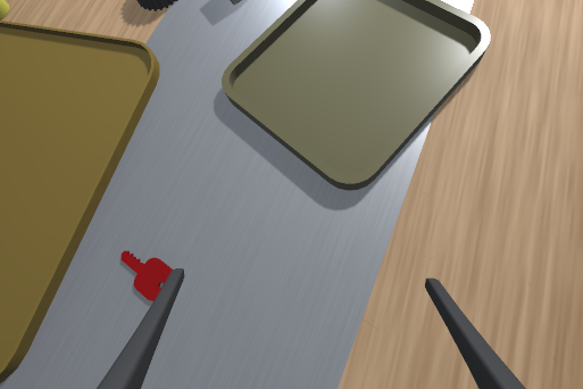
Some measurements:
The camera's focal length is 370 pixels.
The displacement from the fingertips to the tray near (355, 71) in the end-effector frame is 49 mm right, 54 mm up and 193 mm forward.
Before approaching the surface at (7, 329), the arm must first move 203 mm left and 119 mm down.
For the tray near (9, 182) versus the key near (148, 274), the item nearer the tool tip is the key.
The approach-axis offset between the TCP and the surface at (7, 329) is 103 mm.
